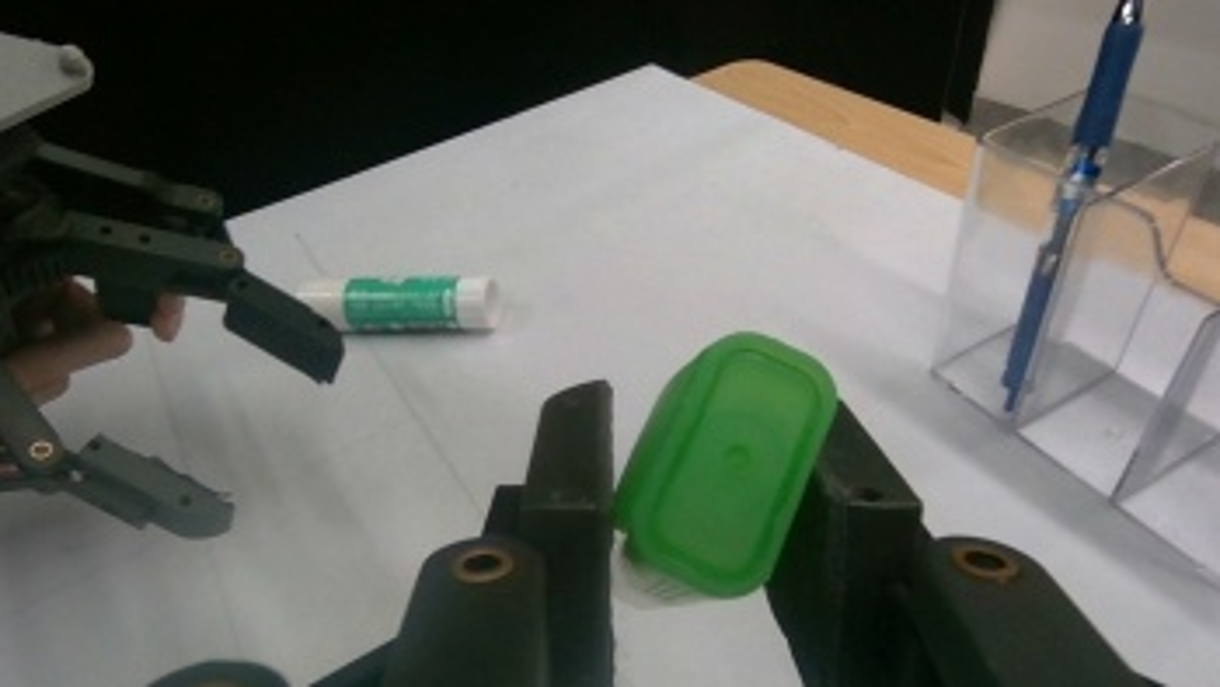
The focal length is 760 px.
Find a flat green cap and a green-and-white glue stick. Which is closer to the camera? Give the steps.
Flat green cap: at (726, 462), depth ≈ 7.9 cm
Green-and-white glue stick: at (406, 301), depth ≈ 35.1 cm
Depths: 7.9 < 35.1
Closer: flat green cap
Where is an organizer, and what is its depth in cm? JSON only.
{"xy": [1207, 416], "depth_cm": 20.8}
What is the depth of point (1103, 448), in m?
0.24
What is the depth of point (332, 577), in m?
0.27
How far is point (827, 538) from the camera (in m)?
0.08
